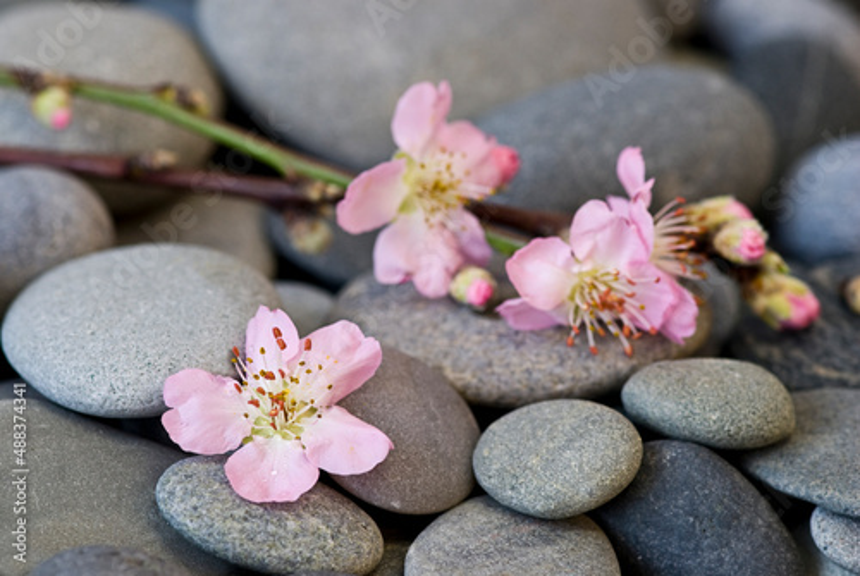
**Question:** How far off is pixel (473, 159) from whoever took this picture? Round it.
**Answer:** Approximately 24 cm.

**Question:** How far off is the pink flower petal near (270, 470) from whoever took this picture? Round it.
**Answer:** Approximately 20 cm.

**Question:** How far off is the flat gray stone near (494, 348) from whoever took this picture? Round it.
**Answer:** Approximately 23 cm.

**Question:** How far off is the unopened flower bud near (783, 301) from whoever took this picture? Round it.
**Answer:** Approximately 24 cm.

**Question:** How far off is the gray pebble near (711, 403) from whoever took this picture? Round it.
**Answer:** Approximately 21 cm.

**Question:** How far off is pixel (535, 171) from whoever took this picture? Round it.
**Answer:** Approximately 27 cm.

